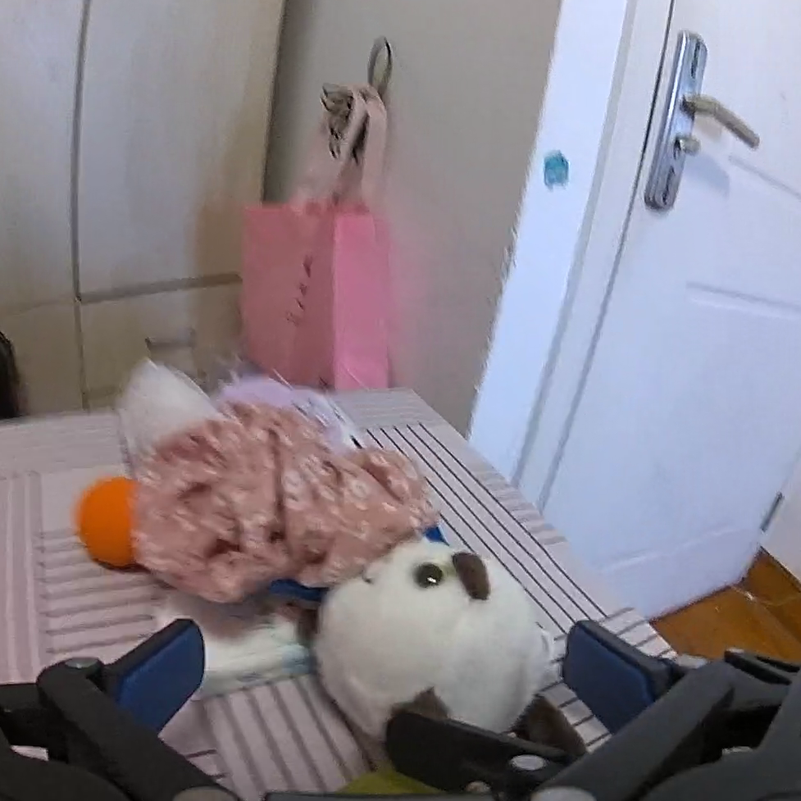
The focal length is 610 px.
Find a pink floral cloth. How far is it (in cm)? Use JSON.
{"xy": [243, 501], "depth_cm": 18.8}
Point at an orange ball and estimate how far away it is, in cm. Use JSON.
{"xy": [102, 516], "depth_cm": 24.1}
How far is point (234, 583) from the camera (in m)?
0.181
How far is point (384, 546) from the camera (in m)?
0.191
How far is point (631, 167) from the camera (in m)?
0.558
